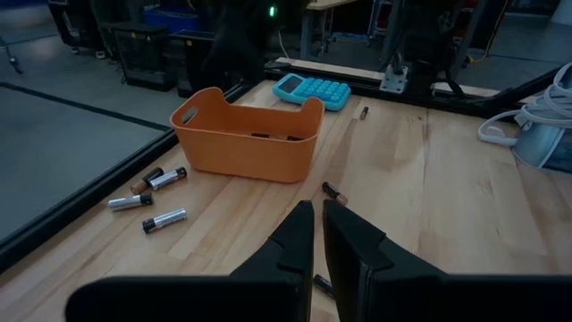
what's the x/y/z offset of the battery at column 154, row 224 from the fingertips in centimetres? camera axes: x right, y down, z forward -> (-16.3, 5.0, 22.0)
